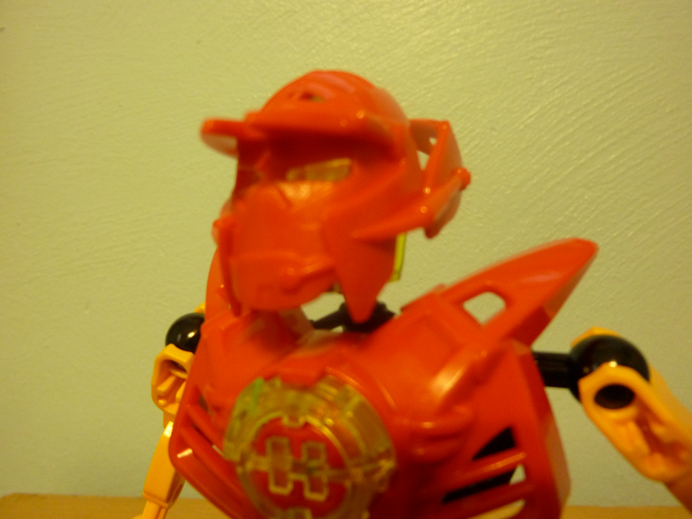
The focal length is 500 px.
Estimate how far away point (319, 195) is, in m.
0.055
